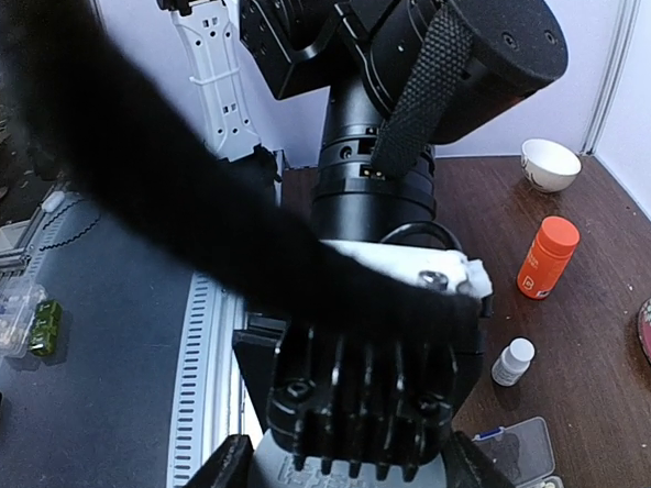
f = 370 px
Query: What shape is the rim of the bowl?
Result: Round
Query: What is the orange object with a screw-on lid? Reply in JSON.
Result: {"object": "bottle"}
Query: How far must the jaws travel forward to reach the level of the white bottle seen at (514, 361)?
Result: 211 mm
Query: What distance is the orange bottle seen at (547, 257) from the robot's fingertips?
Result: 403 mm
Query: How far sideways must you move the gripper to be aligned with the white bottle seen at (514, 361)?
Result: right: 176 mm
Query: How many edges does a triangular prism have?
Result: A triangular prism has nine edges.
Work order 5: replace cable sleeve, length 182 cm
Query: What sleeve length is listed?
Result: The listed sleeve length is 182 cm.
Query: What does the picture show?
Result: A black robot arm and gripper are seen up close, with a brown tabletop holding small containers on the right and a dark grey surface on the left.
